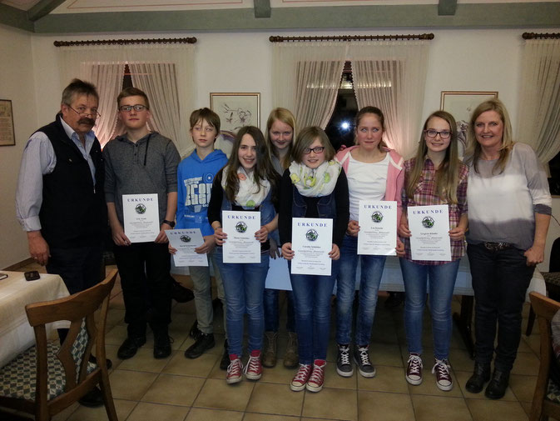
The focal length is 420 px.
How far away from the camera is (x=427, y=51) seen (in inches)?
183

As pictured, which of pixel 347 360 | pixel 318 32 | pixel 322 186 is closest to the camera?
pixel 322 186

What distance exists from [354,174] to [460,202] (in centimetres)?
57

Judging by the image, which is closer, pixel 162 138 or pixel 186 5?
pixel 162 138

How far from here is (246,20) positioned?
4.74 m

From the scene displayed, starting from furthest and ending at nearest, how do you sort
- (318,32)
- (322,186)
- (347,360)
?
(318,32), (347,360), (322,186)

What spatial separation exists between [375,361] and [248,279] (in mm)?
1082

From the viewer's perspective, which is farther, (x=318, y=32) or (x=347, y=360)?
(x=318, y=32)

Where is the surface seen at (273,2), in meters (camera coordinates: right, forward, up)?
(-0.07, 4.68, 2.31)

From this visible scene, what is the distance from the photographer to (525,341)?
9.90 ft

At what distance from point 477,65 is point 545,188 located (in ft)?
10.1

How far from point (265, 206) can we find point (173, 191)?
25.1 inches

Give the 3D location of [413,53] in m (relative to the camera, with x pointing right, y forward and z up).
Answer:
(1.49, 4.66, 1.74)

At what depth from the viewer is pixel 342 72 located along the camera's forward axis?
4852 mm

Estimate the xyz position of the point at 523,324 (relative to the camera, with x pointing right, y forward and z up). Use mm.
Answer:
(1920, 3307, -898)

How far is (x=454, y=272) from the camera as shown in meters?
2.23

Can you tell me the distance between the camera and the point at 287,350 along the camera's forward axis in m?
2.65

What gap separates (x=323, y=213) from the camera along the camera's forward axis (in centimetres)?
214

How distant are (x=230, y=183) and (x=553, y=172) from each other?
4.32m

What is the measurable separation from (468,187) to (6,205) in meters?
4.91

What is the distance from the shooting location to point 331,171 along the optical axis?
2080 mm

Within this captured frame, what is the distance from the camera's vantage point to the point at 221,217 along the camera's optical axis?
2271 mm

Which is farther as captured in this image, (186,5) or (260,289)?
(186,5)
